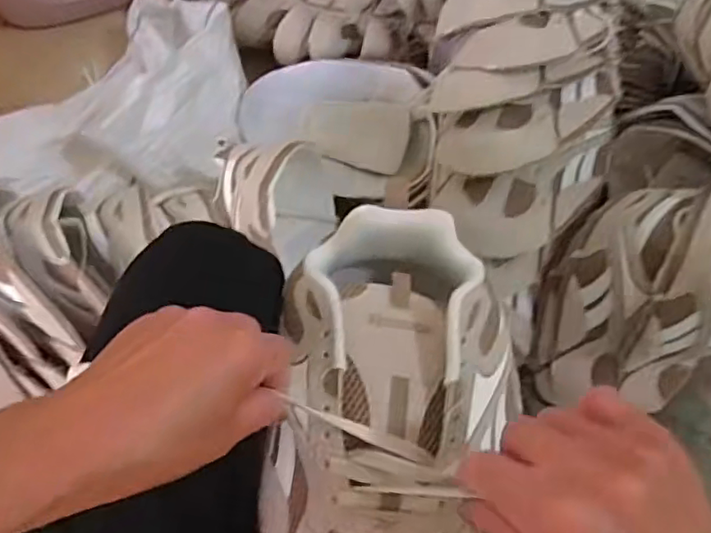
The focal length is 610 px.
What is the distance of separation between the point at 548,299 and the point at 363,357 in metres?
0.38

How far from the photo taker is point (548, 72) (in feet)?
1.89

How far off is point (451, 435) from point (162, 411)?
0.528 ft

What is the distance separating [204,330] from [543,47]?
17.68 inches

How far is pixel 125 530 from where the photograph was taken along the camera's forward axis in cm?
29.7

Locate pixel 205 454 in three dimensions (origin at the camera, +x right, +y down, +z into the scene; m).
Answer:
(-0.061, 0.076, 0.244)

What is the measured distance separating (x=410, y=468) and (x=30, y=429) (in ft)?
0.61

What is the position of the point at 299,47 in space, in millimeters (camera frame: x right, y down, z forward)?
(-77, -294, 799)

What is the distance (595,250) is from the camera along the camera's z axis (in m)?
0.61

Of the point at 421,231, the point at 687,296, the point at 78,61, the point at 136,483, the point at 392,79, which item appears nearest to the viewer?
the point at 136,483

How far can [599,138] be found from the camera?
0.64 metres

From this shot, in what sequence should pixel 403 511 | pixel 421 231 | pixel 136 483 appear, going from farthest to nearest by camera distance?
pixel 421 231, pixel 403 511, pixel 136 483

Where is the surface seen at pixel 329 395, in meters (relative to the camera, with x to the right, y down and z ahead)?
(-0.015, 0.067, 0.320)

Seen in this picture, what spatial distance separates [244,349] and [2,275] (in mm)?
380

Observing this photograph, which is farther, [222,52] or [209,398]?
[222,52]

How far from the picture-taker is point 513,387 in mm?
389

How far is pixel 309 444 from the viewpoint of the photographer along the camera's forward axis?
32.1 centimetres

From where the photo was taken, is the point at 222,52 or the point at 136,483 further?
the point at 222,52

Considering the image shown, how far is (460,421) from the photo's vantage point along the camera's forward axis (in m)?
0.33

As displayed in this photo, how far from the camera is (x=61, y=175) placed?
67.4 centimetres

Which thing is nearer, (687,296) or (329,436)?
(329,436)

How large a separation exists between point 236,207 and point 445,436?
33.9cm

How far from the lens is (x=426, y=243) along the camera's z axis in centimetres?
38.5
